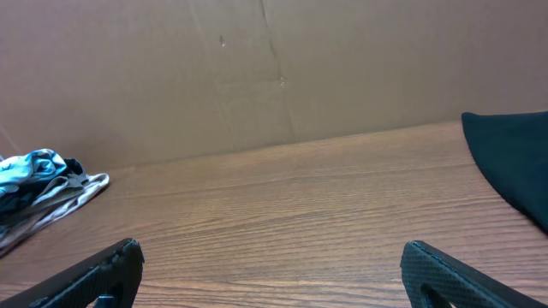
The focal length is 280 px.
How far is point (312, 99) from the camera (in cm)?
60.5
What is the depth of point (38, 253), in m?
0.482
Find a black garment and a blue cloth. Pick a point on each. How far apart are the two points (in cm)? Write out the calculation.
Black garment: at (507, 138), depth ≈ 43.5 cm
Blue cloth: at (32, 168), depth ≈ 54.1 cm
Offset across the image ≈ 84.4 cm
Depth offset = 54.1 - 43.5 = 10.6 cm
Total distance = √(offset across the image² + depth offset²) = √(84.4² + 10.6²) = 85.1 cm
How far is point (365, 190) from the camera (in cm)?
42.6
